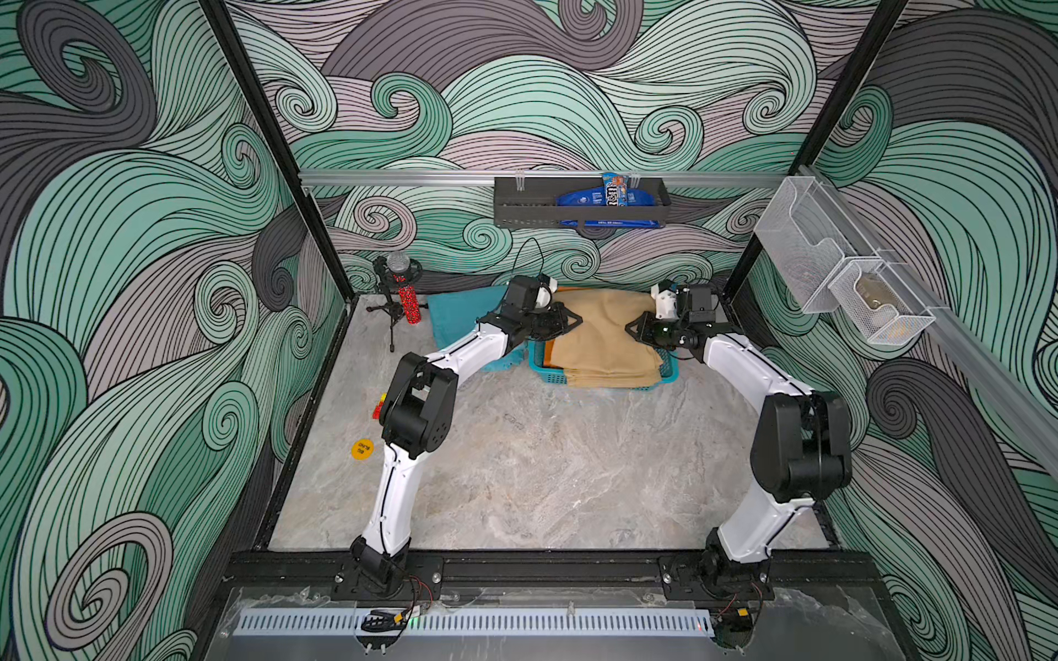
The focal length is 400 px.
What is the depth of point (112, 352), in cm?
55.1
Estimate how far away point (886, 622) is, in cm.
70.2
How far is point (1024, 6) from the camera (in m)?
0.547
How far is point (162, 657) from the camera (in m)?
0.626
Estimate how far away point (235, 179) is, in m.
0.791
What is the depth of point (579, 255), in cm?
118.6
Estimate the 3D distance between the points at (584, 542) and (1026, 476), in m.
0.654
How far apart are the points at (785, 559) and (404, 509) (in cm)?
73.5
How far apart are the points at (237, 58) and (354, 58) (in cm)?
21.7
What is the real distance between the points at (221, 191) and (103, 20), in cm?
26.6
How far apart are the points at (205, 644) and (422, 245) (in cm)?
95.1
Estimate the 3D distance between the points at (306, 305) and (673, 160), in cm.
99.3
